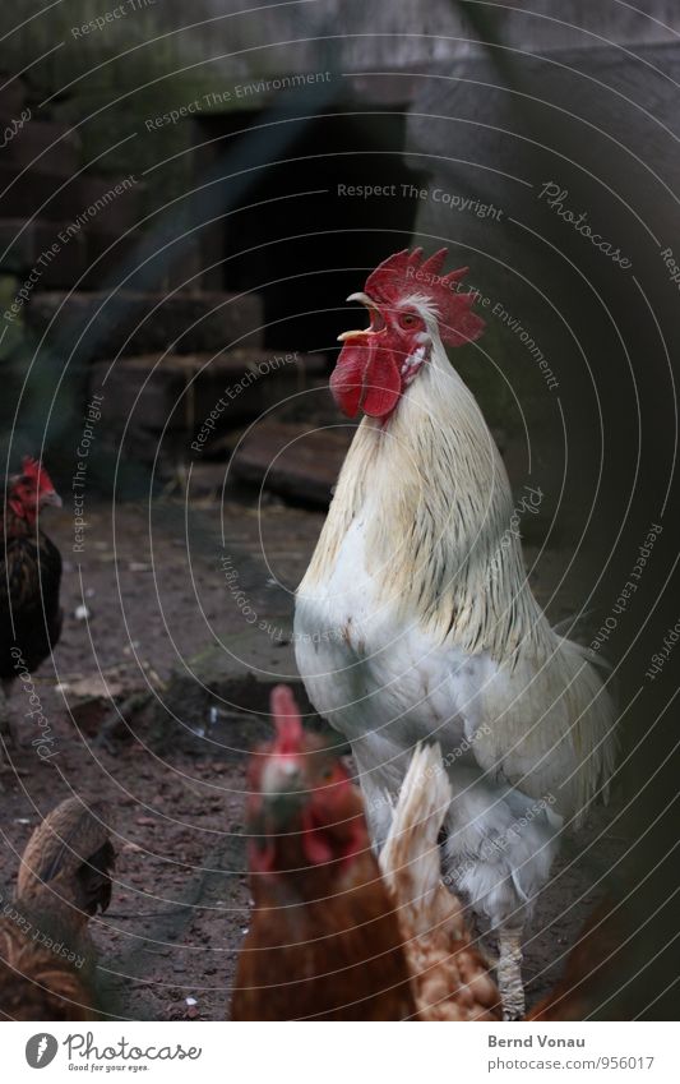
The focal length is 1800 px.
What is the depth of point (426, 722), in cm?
123.0
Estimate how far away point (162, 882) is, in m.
1.483
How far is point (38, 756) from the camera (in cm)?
173.9
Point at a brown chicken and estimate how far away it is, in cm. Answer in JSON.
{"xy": [315, 893], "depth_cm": 109.4}
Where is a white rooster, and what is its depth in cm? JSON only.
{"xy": [448, 613], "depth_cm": 124.7}
